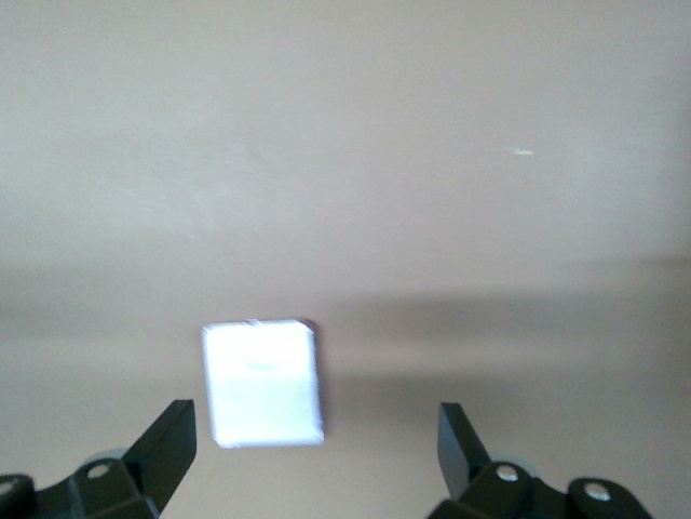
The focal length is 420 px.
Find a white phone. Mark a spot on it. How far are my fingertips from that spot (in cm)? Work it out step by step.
Where the fingertips would meet: at (320, 413), depth ≈ 16.4 cm
White phone: at (262, 381), depth ≈ 29.9 cm
Forward = object depth - fingertip depth = 29.9 - 16.4 = 13.5 cm
Right of the fingertips ≈ -5.0 cm
Down from the fingertips ≈ 2.6 cm
Straight-line distance = √(forward² + right² + down²) = √(13.5² + (-5.0)² + 2.6²) = 14.6 cm
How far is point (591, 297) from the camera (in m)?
0.292
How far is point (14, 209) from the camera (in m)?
0.299
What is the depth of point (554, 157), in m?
0.289
